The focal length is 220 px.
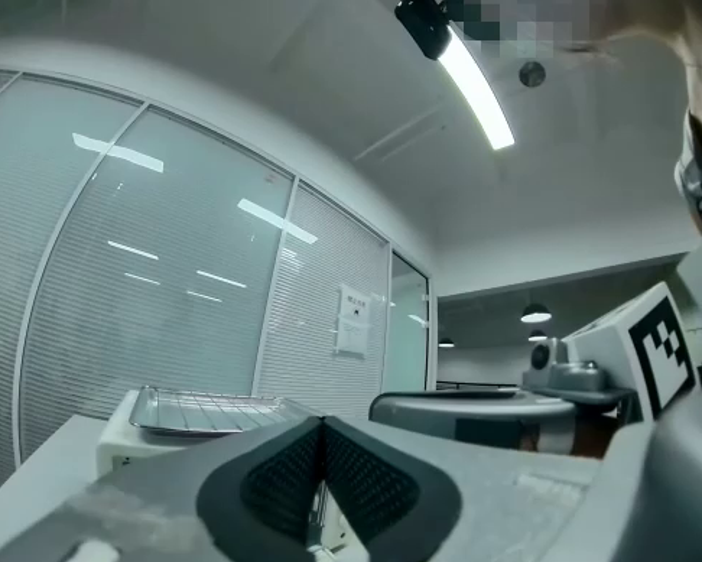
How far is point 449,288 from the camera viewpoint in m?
2.490

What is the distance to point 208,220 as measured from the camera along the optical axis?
94.1 centimetres

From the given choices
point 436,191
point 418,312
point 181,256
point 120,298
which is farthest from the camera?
point 436,191

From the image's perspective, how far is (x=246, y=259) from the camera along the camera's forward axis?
104.7 centimetres

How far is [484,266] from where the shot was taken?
2.351 metres

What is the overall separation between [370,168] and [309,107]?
0.825 meters

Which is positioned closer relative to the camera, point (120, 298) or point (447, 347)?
point (120, 298)

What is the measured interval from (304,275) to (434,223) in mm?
2346

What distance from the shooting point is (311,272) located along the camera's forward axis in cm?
133.7

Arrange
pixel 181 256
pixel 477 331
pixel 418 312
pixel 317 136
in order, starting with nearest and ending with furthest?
pixel 181 256
pixel 317 136
pixel 418 312
pixel 477 331

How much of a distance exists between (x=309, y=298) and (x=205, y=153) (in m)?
1.054

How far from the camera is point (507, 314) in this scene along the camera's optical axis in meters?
3.485

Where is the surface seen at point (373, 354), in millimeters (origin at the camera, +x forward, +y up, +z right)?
(1598, -554, 179)

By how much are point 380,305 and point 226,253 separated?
122.6cm

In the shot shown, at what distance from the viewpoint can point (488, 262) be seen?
7.658 ft

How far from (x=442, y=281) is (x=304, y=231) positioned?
6.147 feet

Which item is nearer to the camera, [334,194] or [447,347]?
[334,194]

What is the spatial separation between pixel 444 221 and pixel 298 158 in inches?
84.09

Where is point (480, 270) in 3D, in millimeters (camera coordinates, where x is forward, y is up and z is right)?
(2357, 134, 1461)

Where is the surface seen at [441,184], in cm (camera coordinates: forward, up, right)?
(265.6, 123.0, 116.0)

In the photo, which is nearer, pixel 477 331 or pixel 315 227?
pixel 315 227

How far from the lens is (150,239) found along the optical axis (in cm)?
72.3

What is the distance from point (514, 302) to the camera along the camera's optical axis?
3.422m
